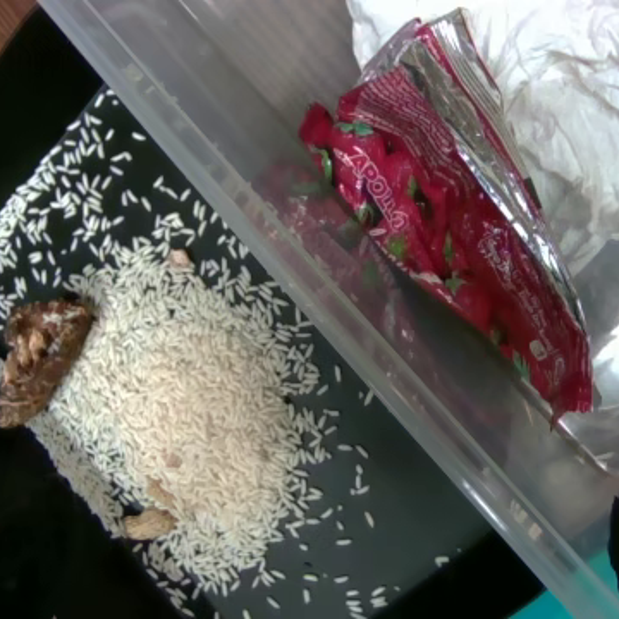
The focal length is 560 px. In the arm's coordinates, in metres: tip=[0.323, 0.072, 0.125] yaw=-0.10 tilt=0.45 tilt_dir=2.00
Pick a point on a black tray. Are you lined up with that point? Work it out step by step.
Black tray: pixel (38, 88)
Going straight down, the gripper lands at: (420, 374)
Offset right in the image ≈ -0.157 m
Offset up in the image ≈ 0.114 m
Image right, in the arm's axes = (cos(yaw), sin(yaw)) = (cos(-0.10), sin(-0.10)) = (0.995, -0.100)
Image up, in the arm's axes = (-sin(yaw), cos(yaw)) = (0.100, 0.995)
Move = offset right × image right + offset up × image up = -0.157 × (0.995, -0.100) + 0.114 × (0.100, 0.995) = (-0.145, 0.129) m
New position = tip + move = (0.323, 0.072) + (-0.145, 0.129) = (0.178, 0.201) m
Length of the move = √((-0.145)² + 0.129²) = 0.194 m
Lined up (within 0.02 m)? 0.194 ≥ 0.02, so no
